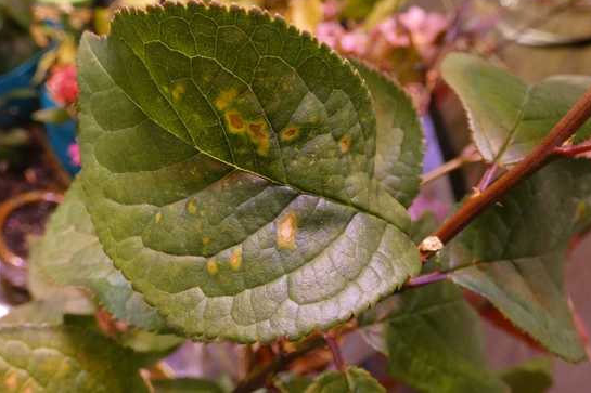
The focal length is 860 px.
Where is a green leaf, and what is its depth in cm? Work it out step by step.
Pixel: (238, 174)
Endpoints: (114, 22), (351, 314)
Span in the image = √((351 − 114)² + (314 − 22)²) = 376 px
Physical span ≈ 6.3 cm
Depth = focal length × physical span / span in the image = 860 × 6.3 / 376 = 14.4 cm
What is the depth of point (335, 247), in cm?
14.6
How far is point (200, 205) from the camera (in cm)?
14.4
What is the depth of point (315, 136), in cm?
14.4
